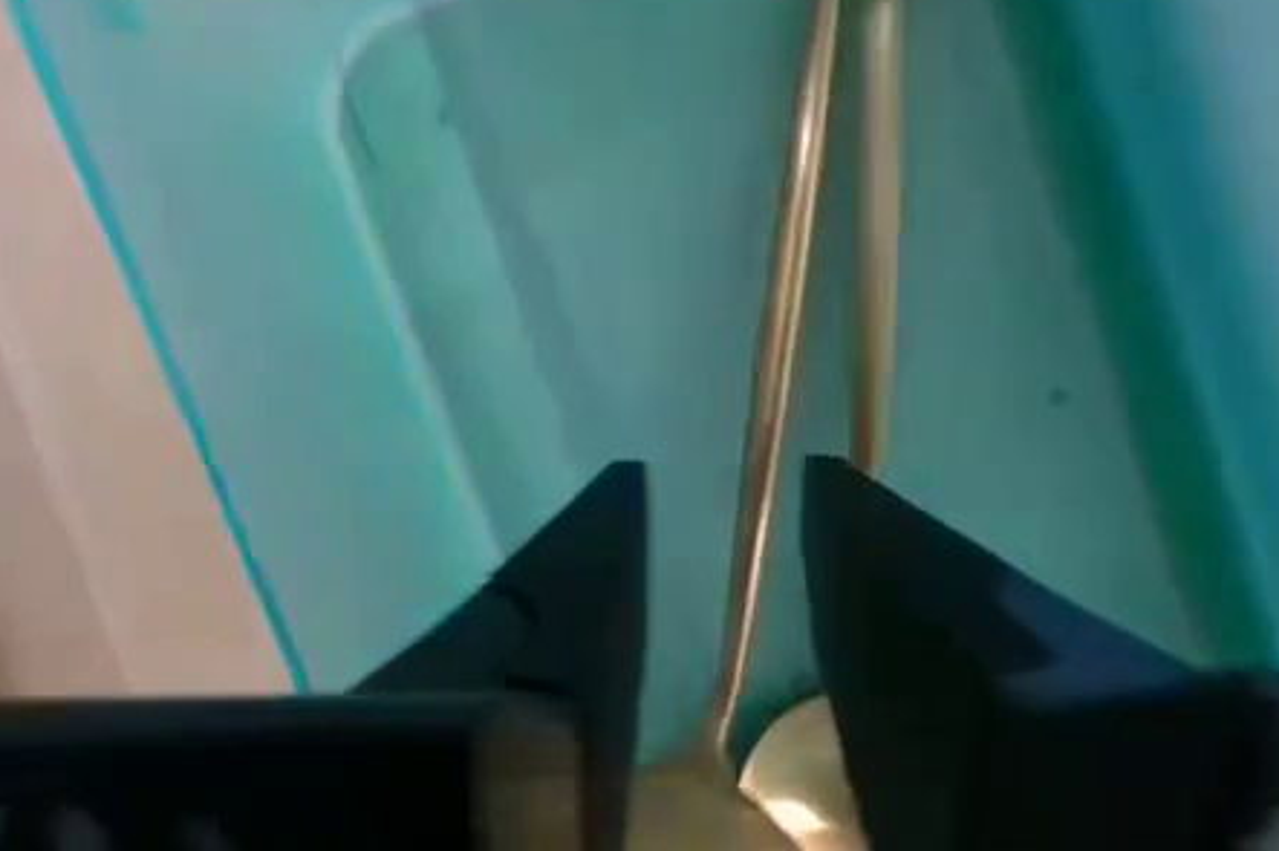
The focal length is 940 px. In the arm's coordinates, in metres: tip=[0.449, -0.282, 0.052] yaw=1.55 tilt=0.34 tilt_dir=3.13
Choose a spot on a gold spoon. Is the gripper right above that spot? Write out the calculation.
Gold spoon: pixel (789, 338)
Where the gripper would land: (703, 443)
Offset right in the picture ≈ 0.015 m
Offset up in the picture ≈ 0.018 m
Picture right, in the arm's axes = (cos(yaw), sin(yaw)) = (cos(1.55), sin(1.55)) = (0.021, 1.000)
Picture up, in the arm's axes = (-sin(yaw), cos(yaw)) = (-1.000, 0.021)
Move = offset right × picture right + offset up × picture up = 0.015 × (0.021, 1.000) + 0.018 × (-1.000, 0.021) = (-0.018, 0.015) m
Goal = tip + move = (0.449, -0.282) + (-0.018, 0.015) = (0.431, -0.267) m
Length of the move = √((-0.018)² + 0.015²) = 0.023 m
Lined up (within 0.02 m)? 0.023 ≥ 0.02, so no
